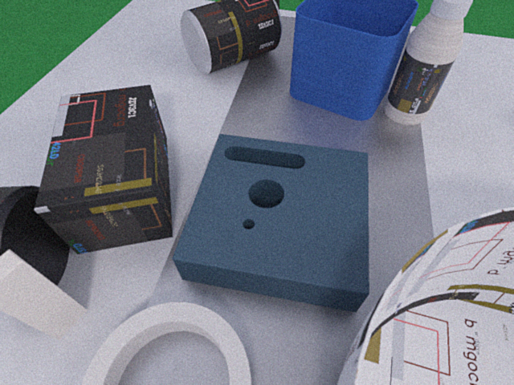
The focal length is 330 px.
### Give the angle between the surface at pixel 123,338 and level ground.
0 degrees

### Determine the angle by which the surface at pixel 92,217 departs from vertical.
0 degrees

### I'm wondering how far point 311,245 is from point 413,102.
21.1 cm

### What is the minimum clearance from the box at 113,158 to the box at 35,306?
4.1 cm

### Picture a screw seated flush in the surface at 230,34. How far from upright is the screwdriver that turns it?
62 degrees

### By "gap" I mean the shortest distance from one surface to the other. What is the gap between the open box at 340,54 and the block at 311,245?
8.8 cm

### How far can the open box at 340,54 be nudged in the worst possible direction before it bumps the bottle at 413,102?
0.5 cm

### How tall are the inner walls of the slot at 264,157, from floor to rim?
1.8 cm

